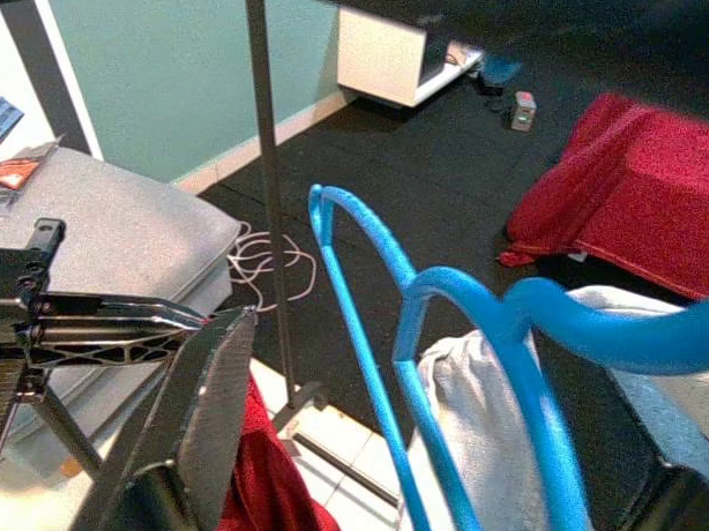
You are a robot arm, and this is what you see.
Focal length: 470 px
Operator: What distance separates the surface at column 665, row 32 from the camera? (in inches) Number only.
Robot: 3.6
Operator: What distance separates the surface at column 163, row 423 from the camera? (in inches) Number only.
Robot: 2.7
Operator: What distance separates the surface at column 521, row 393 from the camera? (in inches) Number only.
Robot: 3.1
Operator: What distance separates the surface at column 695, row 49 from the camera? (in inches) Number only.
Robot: 3.5
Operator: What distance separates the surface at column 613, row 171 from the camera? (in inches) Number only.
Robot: 42.2
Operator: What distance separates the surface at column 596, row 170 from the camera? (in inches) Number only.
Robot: 43.9
